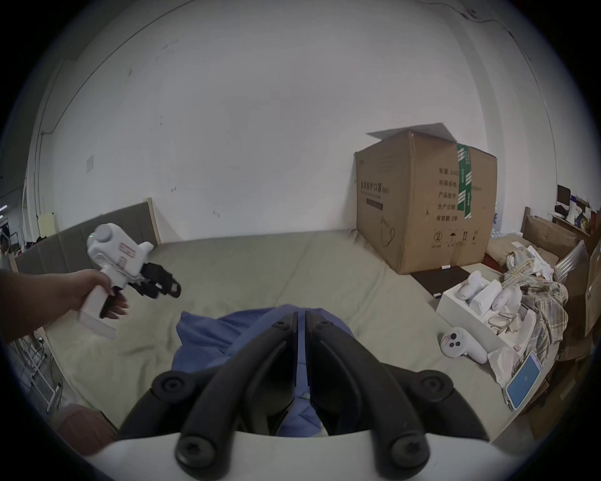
From where this photo was taken, how far away is the point at (x=151, y=202)?
a: 24.3 cm
b: 106.4 cm
c: 50.8 cm

b

From where this photo was taken, how far away is the point at (x=323, y=184)?
a: 52.0 cm
b: 105.7 cm
c: 36.5 cm
d: 74.2 cm

b

From where this photo was taken, how far away is the point at (x=323, y=204)?
a: 441.1 cm
b: 883.3 cm
c: 110.0 cm
d: 220.3 cm

c

From where this photo was taken, how far away is the point at (x=229, y=216)?
a: 188.9 cm
b: 66.5 cm
c: 112.1 cm
d: 39.4 cm

c

From where this photo was taken, how far away is the point at (x=402, y=284)?
a: 211.5 cm
b: 51.1 cm
c: 82.1 cm
d: 131.7 cm

b

From where this photo was taken, how far away is the point at (x=422, y=133)?
a: 40.9 cm
b: 80.2 cm
c: 157.4 cm
d: 308.9 cm

a

Is the point at (x=408, y=285) out past 30 cm from the camera?
a: Yes
b: No

a

Let me check the distance from the point at (x=323, y=204) to the point at (x=151, y=202).
a: 269.5 cm
b: 65.0 cm
c: 132.4 cm

c

